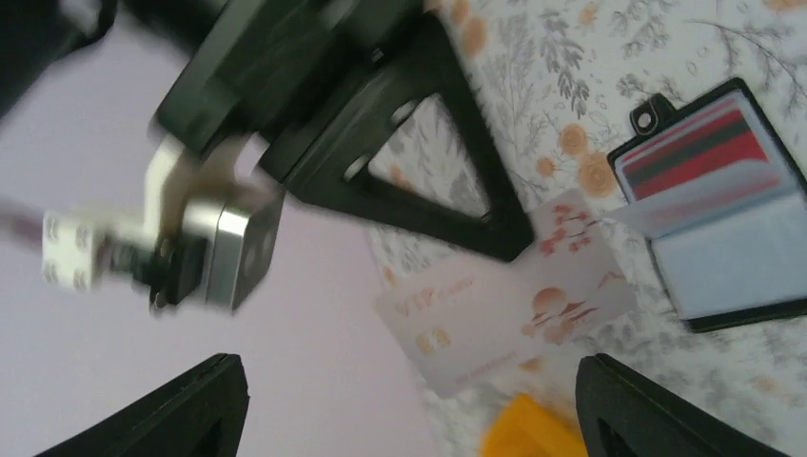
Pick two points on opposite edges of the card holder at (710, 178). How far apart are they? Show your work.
Actual size ≈ 16.0 cm
Edge pixels: (689, 104), (727, 326)
Size in the image = √((727 − 689)² + (326 − 104)²) = 225 px
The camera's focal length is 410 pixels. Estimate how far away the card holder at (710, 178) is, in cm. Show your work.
Depth = focal length × actual size ÷ size in the image = 410 × 16.0 ÷ 225 = 29.2 cm
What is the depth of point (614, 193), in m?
0.35
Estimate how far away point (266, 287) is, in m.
0.63
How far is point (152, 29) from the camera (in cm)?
11.1
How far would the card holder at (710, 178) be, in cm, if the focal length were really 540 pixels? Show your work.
Depth = focal length × actual size ÷ size in the image = 540 × 16.0 ÷ 225 = 38.4 cm
